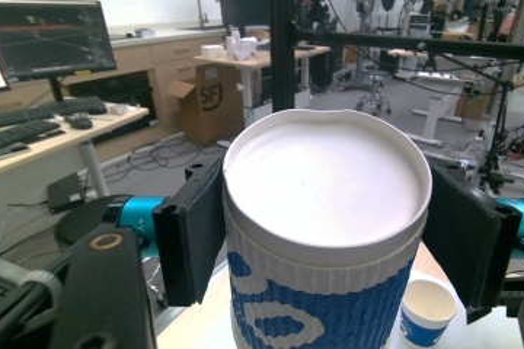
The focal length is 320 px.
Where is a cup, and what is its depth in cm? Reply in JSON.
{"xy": [326, 240], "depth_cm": 7.5}
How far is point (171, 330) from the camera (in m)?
0.53
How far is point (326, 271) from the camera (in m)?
0.07
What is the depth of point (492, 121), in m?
1.68
